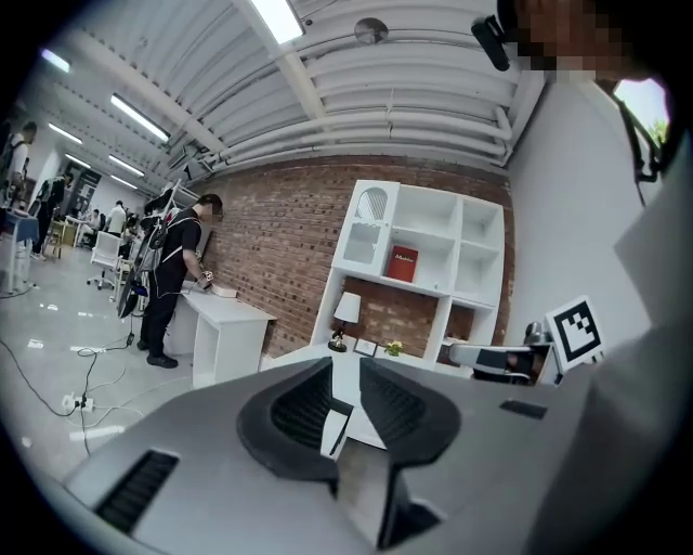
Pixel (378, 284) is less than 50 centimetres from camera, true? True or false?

false

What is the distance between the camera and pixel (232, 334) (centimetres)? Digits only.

99.5

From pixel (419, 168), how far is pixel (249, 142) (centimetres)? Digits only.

195.0

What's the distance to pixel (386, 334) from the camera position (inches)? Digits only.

45.1

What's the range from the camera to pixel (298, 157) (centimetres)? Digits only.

175.7

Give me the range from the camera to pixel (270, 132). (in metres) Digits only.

1.363

